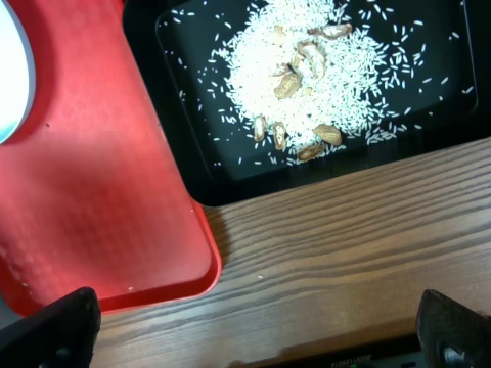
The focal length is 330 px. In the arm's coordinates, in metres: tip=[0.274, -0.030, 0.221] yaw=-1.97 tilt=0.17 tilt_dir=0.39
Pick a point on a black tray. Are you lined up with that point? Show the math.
Black tray: pixel (473, 59)
Spot straight below the gripper: (289, 147)
Error right in the picture ≈ 0.145 m
Error up in the picture ≈ 0.078 m
Picture right, in the arm's axes = (cos(yaw), sin(yaw)) = (cos(-1.97), sin(-1.97)) = (-0.389, -0.921)
Picture up, in the arm's axes = (-sin(yaw), cos(yaw)) = (0.921, -0.389)
Move = error right × picture right + error up × picture up = 0.145 × (-0.389, -0.921) + 0.078 × (0.921, -0.389) = (0.015, -0.164) m
New position = tip + move = (0.274, -0.030) + (0.015, -0.164) = (0.289, -0.194) m
Distance to move = √(0.015² + (-0.164)²) = 0.165 m
Lined up (within 0.02 m)? 0.165 ≥ 0.02, so no
